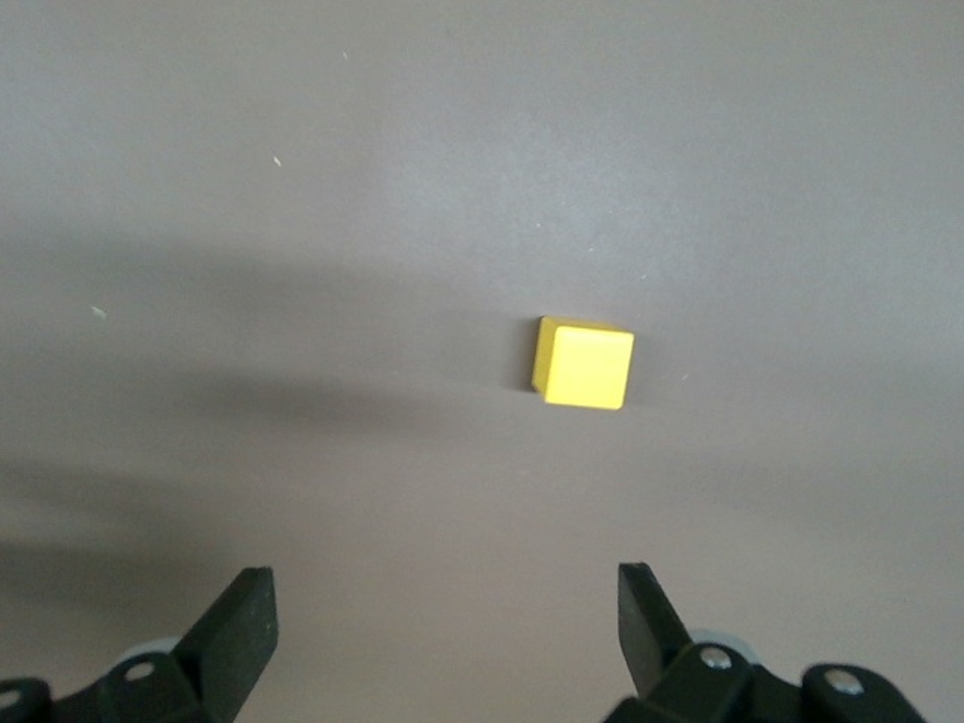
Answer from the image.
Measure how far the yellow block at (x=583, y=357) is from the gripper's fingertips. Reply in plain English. From the end effector fingertips to the yellow block at (x=583, y=357) it is 213 mm.
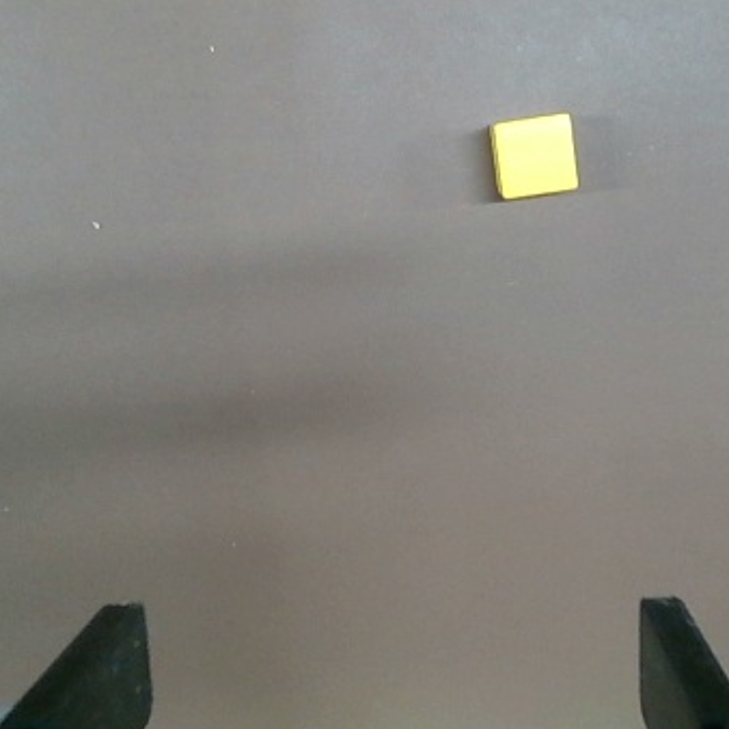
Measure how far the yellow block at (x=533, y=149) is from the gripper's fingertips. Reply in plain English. From the end effector fingertips to the yellow block at (x=533, y=149) it is 414 mm.
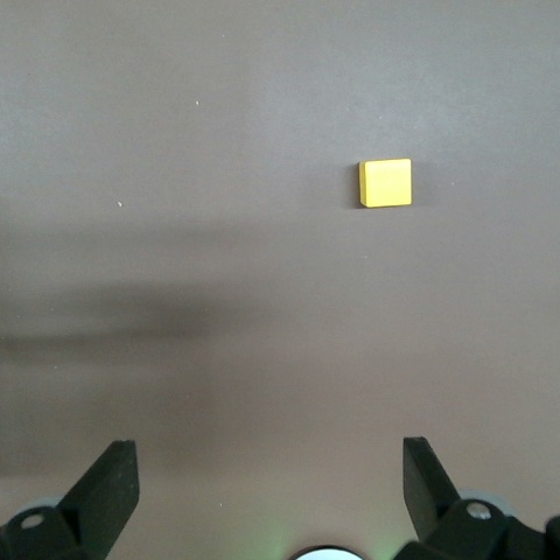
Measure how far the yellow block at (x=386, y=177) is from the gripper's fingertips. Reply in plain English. From the end effector fingertips to the yellow block at (x=386, y=177) it is 380 mm.
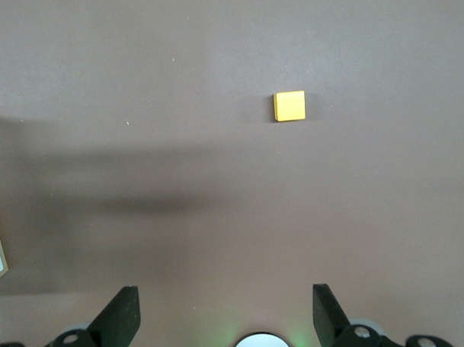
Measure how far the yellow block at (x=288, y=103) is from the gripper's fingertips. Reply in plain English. From the end effector fingertips to the yellow block at (x=288, y=103) it is 419 mm.
